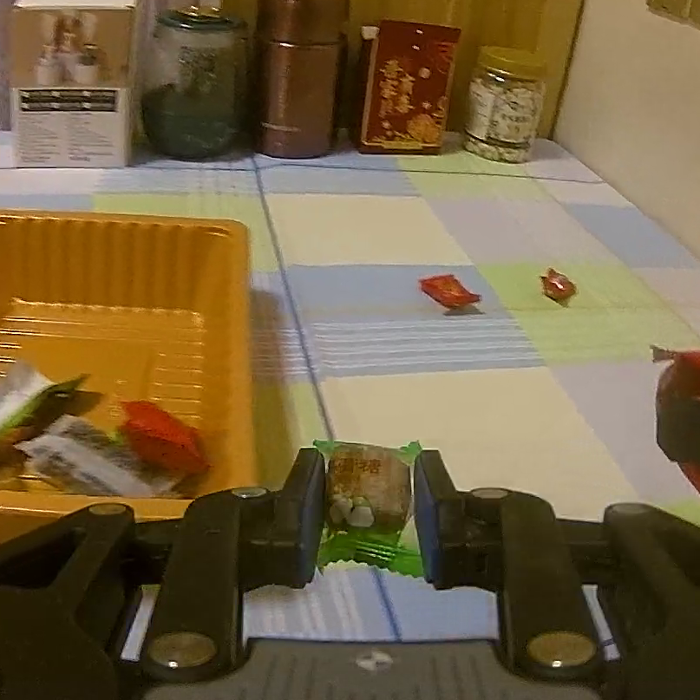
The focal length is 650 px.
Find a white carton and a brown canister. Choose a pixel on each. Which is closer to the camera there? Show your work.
White carton: at (74, 65), depth ≈ 59.1 cm
Brown canister: at (300, 29), depth ≈ 67.7 cm
Compare the depths: 59.1 < 67.7
Closer: white carton
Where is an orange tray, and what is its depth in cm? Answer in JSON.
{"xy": [140, 304], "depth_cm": 46.2}
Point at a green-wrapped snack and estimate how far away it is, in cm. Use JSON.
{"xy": [368, 526], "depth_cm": 13.4}
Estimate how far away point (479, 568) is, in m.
0.095
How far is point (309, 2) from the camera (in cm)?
66.5
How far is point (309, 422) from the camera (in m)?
0.396
